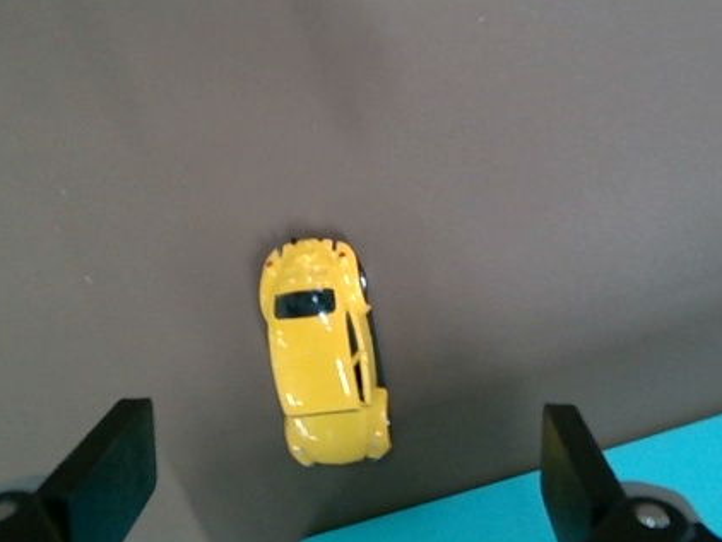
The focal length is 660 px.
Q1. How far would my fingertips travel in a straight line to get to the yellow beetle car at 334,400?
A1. 4.8 inches

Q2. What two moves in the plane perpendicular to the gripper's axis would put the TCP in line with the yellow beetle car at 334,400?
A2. 0.6 inches left / 1.9 inches down

